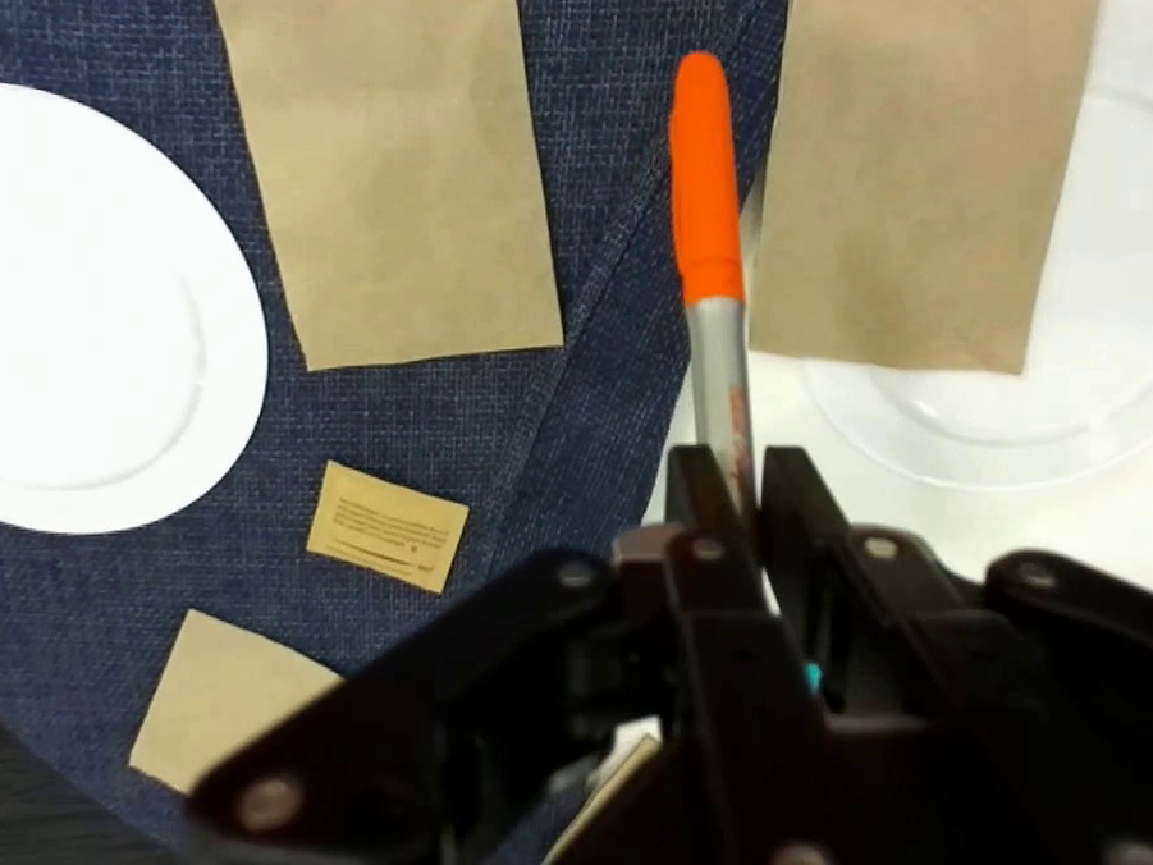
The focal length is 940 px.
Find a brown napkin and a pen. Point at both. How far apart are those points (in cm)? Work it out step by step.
Brown napkin: at (942, 28), depth ≈ 32.1 cm
Pen: at (726, 348), depth ≈ 17.3 cm
Difference in the image plane ≈ 15.4 cm
Depth difference = 32.1 - 17.3 = 14.8 cm
Distance = √(difference in the image plane² + depth difference²) = √(15.4² + 14.8²) = 21.4 cm
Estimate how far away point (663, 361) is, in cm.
37.4
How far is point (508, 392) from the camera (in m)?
0.39
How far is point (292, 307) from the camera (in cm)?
37.1
